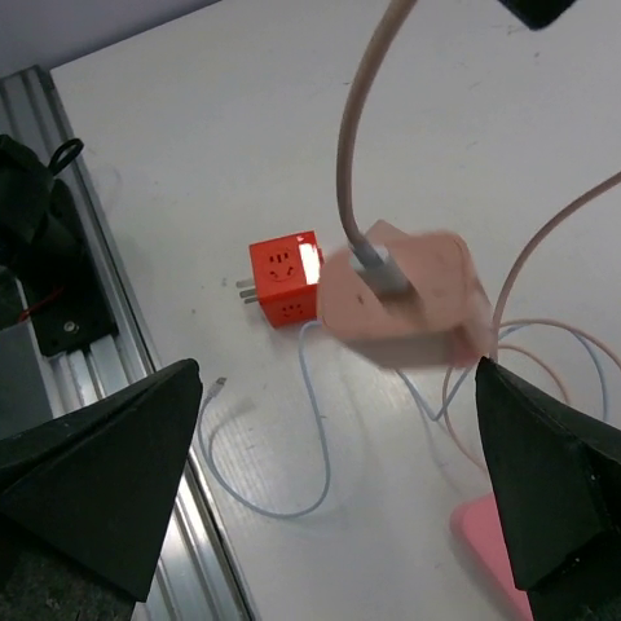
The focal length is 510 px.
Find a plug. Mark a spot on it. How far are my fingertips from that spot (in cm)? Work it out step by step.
Where the fingertips would meet: at (334, 371), depth ≈ 14.9 cm
Plug: at (286, 261), depth ≈ 43.0 cm
Ahead = object depth - fingertip depth = 43.0 - 14.9 = 28.1 cm
Right of the fingertips ≈ -5.1 cm
Down from the fingertips ≈ -5.7 cm
Total distance = √(ahead² + right² + down²) = √(28.1² + (-5.1)² + (-5.7)²) = 29.1 cm
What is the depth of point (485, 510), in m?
0.354
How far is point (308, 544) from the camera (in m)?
0.396
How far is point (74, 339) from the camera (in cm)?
46.7
